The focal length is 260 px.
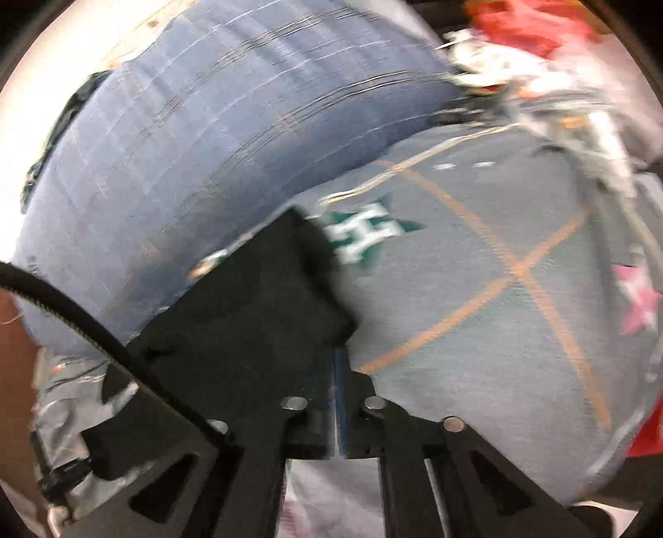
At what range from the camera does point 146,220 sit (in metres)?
0.35

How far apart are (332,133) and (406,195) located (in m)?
0.19

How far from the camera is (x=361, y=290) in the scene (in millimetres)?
207

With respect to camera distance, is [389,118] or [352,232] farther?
[389,118]

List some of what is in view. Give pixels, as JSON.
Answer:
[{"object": "pants", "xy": [248, 323]}, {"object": "black cable", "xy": [83, 323]}]

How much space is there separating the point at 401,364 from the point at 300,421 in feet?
0.35

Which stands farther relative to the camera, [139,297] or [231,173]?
[139,297]

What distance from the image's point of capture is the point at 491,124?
25.7 cm

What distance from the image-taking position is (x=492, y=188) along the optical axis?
0.651 feet

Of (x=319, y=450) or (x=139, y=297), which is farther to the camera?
(x=139, y=297)

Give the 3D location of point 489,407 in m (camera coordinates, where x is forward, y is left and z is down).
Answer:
(0.117, -0.096, 0.073)

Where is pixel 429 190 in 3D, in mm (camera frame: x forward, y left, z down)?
(234, -103, -96)

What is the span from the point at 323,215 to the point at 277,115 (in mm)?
189

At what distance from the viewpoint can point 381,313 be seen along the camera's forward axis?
18.9 centimetres

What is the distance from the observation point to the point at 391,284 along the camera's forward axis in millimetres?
197

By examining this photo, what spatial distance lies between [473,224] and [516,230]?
40mm

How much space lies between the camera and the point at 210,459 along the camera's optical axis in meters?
0.05

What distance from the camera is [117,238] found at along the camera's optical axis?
1.139ft
